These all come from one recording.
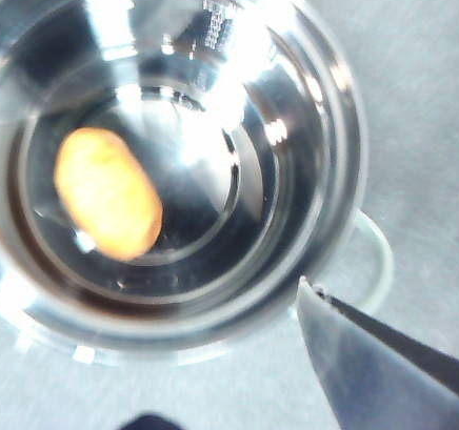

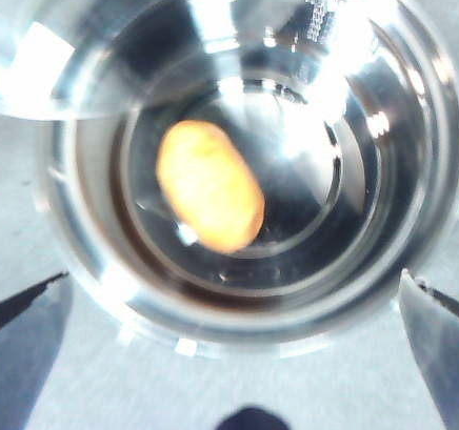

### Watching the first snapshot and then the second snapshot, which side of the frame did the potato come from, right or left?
left

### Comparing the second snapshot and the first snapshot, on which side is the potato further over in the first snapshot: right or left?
left

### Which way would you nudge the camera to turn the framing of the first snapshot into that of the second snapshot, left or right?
left

